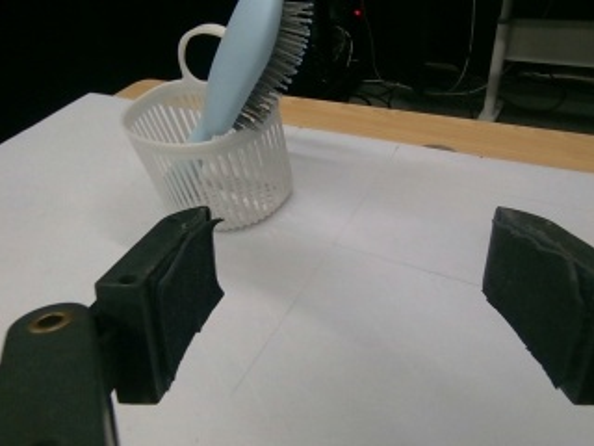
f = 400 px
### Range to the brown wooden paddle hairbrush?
not found

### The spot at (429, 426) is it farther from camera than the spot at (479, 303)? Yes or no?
no

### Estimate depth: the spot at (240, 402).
9.4 inches

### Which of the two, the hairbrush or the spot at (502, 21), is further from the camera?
the spot at (502, 21)

